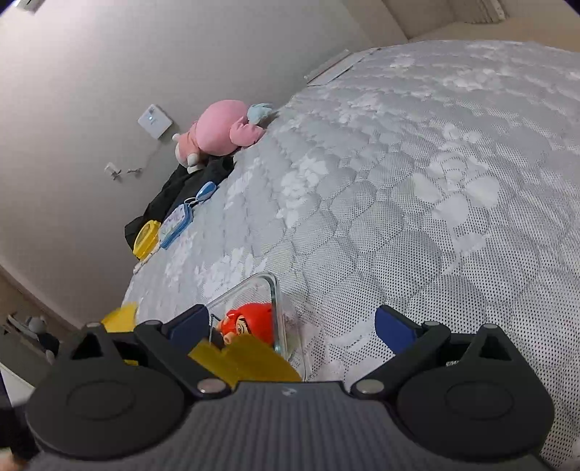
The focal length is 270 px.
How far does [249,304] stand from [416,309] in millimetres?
161

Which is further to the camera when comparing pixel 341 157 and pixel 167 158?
pixel 167 158

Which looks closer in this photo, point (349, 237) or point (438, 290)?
point (438, 290)

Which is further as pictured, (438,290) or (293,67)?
(293,67)

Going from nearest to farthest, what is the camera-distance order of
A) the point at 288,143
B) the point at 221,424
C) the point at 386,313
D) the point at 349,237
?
the point at 221,424, the point at 386,313, the point at 349,237, the point at 288,143

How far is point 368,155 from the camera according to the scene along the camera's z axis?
1.318 feet

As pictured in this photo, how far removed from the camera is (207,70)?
1.055 metres

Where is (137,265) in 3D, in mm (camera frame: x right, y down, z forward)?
(-591, 78, 927)

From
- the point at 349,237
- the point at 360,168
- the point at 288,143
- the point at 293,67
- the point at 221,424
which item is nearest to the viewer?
the point at 221,424

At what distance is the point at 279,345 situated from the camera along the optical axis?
0.213m

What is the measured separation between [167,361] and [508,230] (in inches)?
10.11

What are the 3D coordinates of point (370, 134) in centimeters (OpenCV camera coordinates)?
(14.4, -20.0, 44.2)

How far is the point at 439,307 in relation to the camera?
0.190 m

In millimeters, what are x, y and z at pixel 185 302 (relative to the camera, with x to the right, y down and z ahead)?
(-204, 111, 493)

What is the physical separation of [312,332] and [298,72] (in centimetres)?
126.6

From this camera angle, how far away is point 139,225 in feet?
3.585

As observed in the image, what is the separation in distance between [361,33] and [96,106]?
1.419m

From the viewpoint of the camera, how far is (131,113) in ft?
3.583

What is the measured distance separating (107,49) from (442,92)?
1.483 m

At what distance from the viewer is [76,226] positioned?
134.3cm

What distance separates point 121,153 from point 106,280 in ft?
3.090

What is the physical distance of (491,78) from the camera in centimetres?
29.9

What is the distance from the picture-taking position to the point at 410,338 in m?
0.094
